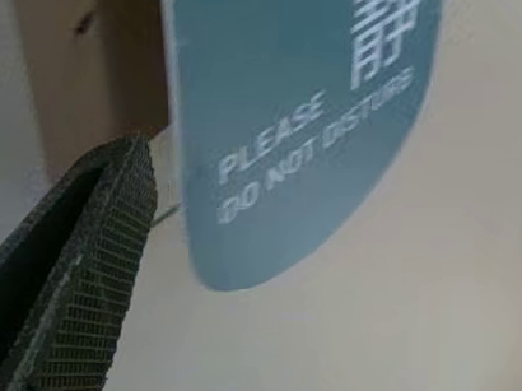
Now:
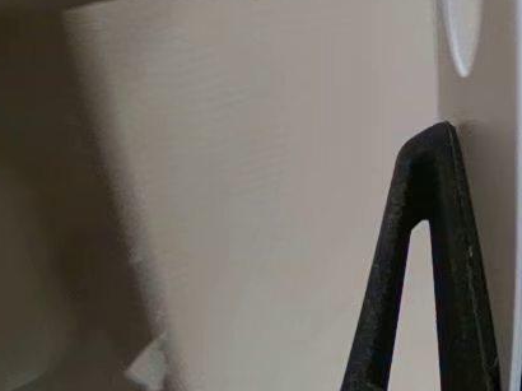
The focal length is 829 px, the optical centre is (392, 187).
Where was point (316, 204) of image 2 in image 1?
out of view
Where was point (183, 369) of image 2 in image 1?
hidden
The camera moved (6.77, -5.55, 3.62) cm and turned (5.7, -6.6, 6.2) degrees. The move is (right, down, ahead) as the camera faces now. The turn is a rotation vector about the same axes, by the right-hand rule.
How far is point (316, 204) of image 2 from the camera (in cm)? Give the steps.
Same point in image 1: out of view, so can't triangulate
Depth by eye ≈ 30.0 cm
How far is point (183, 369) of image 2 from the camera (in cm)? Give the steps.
Same point in image 1: hidden, so can't triangulate
Depth by eye ≈ 26.6 cm
